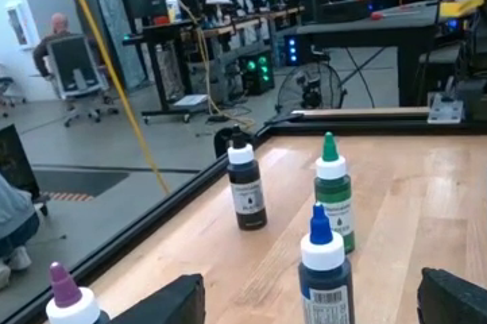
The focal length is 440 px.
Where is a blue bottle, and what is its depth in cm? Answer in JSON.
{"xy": [325, 266], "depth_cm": 27.3}
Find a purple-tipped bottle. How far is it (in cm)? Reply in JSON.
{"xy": [77, 317], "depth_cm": 25.1}
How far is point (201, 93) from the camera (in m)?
4.51
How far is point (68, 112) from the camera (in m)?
4.80
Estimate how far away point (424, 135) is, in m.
0.70
